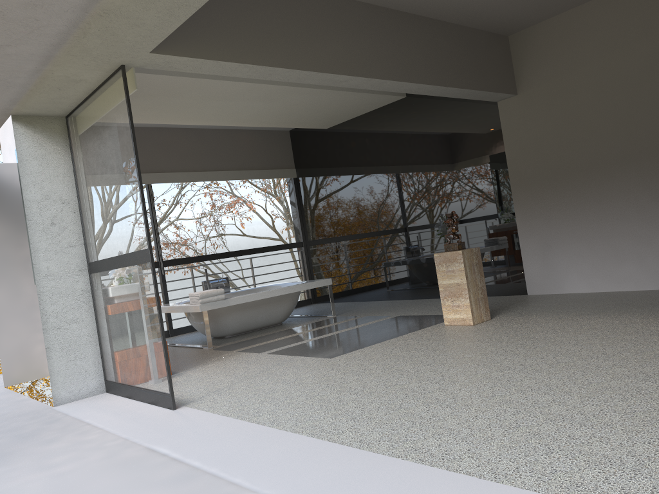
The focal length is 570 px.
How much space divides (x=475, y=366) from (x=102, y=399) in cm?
287

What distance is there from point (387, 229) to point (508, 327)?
360cm

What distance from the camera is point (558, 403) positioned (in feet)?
8.94

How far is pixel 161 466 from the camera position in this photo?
2.71m

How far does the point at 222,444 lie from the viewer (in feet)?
9.46

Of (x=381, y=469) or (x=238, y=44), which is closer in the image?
(x=381, y=469)

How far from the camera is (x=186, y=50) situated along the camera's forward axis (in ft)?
12.6

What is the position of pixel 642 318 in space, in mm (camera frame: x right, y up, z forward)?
(2407, -595, 4387)

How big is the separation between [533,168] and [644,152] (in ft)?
3.89

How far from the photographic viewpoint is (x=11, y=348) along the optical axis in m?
5.89

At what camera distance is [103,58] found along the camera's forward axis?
3.63 meters

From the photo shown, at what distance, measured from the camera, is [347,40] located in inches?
191

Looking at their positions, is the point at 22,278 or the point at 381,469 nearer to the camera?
the point at 381,469

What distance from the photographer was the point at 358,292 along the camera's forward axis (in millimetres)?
8914

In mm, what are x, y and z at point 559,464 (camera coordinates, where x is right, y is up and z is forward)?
(834, -808, 2069)

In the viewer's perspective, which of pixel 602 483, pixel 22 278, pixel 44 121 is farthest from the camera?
pixel 22 278

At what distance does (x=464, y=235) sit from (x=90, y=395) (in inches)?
186

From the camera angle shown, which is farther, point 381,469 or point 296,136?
point 296,136

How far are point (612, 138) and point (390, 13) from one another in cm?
262

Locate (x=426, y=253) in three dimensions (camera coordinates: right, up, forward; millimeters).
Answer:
(1334, -171, 7807)

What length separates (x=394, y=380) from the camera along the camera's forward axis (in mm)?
3655

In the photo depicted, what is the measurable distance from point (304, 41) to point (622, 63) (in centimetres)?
332

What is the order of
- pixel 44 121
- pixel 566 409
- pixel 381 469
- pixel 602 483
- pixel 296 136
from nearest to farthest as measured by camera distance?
1. pixel 602 483
2. pixel 381 469
3. pixel 566 409
4. pixel 44 121
5. pixel 296 136
